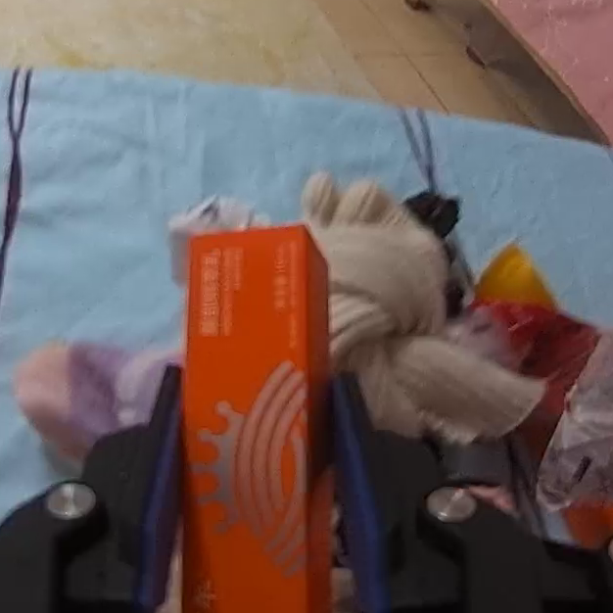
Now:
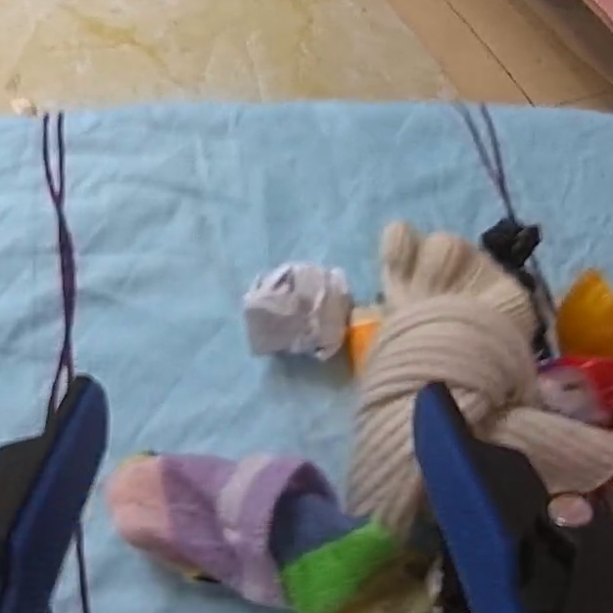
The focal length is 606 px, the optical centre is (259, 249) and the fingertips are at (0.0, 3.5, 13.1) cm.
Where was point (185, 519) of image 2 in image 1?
[86, 405]
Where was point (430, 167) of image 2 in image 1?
[362, 152]
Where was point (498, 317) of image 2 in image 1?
[411, 252]
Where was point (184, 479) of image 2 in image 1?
[90, 365]
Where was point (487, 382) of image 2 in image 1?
[392, 297]
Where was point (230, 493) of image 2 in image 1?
[129, 373]
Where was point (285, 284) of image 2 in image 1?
[210, 213]
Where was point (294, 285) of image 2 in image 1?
[218, 215]
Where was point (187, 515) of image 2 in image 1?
[89, 402]
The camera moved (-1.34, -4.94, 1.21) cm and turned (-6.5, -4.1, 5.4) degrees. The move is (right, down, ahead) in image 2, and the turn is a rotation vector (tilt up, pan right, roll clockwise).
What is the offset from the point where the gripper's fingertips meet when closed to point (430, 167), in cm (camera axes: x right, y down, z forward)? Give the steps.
Match in image 1: (362, 152)
Lens distortion: small
Corrected for the turn = (362, 152) rotated by (6.5, 4.1, -5.4) degrees = (397, 66)
Shift in y = 66 - 167 = -101 px
Pixels from centre = 66 - 249 = -183 px
Depth = (focal length × move down - pixels from centre × move ahead) / shift = (606 × (-4.94) - (-183) × 1.21) / (-101) = (-2993.64 - (-221.43)) / (-101) = -2772.21 / (-101) = 27.4 cm
Right of the camera ≈ 8.0 cm
Down from the camera ≈ -3.8 cm
From the fingertips = (right, down, depth) - fingertips = (8.0, -3.8, 27.4) - (0.0, 3.5, 13.1) = (8.0, -7.3, 14.3) cm
Between the fingers? no
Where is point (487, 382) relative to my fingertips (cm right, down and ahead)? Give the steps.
Match in image 1: (392, 297)
Lens distortion: noticeable, but triangulation still works here
Corrected for the turn = (392, 297) rotated by (6.5, 4.1, -5.4) degrees = (439, 213)
Shift in y = 213 - 382 = -169 px
Pixels from centre = 213 - 249 = -36 px
Depth = (focal length × move down - pixels from centre × move ahead) / shift = (606 × (-4.94) - (-36) × 1.21) / (-169) = (-2993.64 - (-43.56)) / (-169) = -2950.08 / (-169) = 17.5 cm
Right of the camera ≈ 7.0 cm
Down from the camera ≈ 4.1 cm
From the fingertips = (right, down, depth) - fingertips = (7.0, 4.1, 17.5) - (0.0, 3.5, 13.1) = (7.0, 0.6, 4.4) cm
Between the fingers? no
